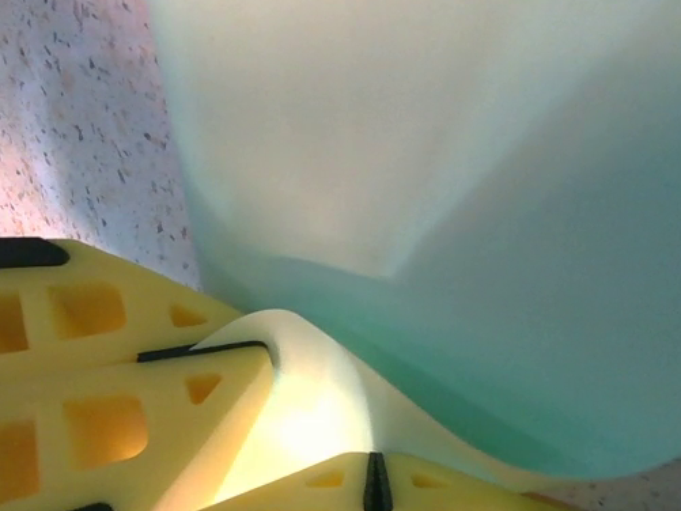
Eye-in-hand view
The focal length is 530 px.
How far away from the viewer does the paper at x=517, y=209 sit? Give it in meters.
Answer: 0.060
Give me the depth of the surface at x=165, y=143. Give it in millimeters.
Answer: 104
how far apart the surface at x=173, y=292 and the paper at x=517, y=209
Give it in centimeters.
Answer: 6.0
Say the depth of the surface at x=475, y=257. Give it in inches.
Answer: 2.6
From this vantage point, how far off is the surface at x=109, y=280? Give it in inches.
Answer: 3.5
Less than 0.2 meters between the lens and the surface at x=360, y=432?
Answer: Yep.
